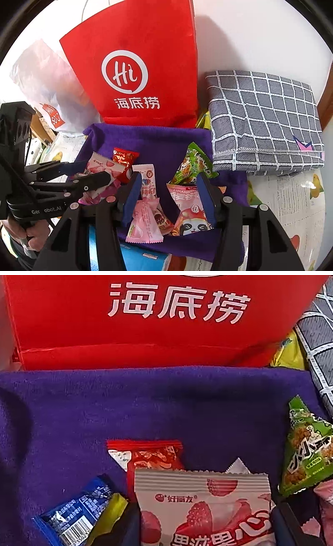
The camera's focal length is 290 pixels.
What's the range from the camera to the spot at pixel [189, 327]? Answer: 0.202 m
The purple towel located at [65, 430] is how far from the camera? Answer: 0.205 m
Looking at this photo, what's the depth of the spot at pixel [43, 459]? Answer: 0.191 m
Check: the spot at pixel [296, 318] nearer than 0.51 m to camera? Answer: yes
